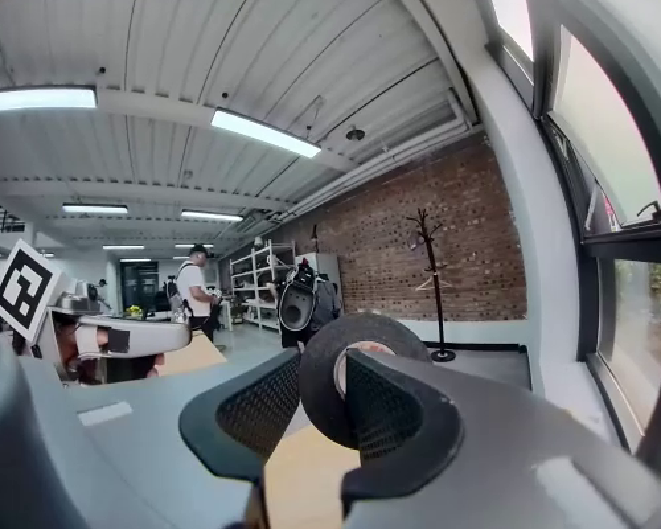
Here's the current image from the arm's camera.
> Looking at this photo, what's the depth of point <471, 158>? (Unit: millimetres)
approximately 1916 millimetres
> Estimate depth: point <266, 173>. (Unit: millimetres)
approximately 3017 millimetres
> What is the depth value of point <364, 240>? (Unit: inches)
approximately 123.5 inches
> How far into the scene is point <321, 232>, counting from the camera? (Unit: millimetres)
approximately 3813 millimetres
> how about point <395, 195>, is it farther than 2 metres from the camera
yep
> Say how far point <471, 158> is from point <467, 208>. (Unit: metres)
approximately 0.620 metres
